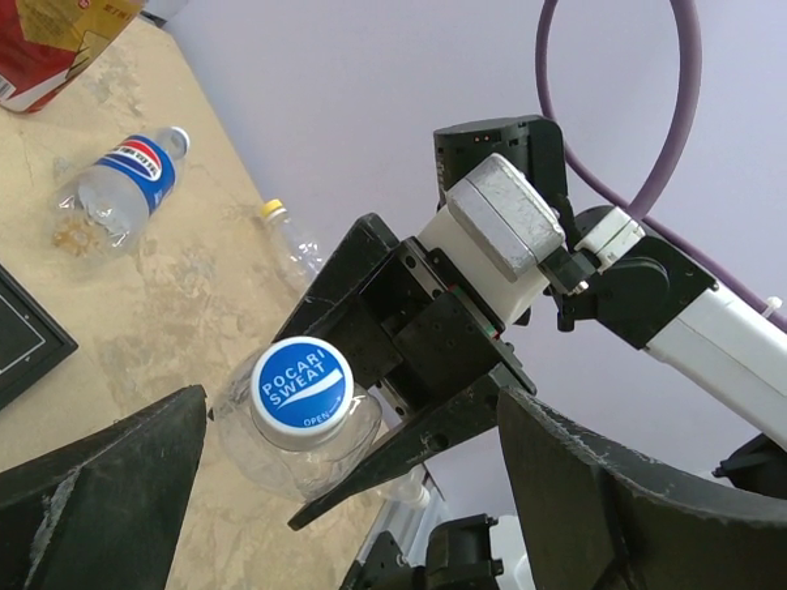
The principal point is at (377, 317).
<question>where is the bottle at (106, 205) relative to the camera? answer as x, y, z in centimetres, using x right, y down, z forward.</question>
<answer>(-19.7, -8.1, 36.7)</answer>
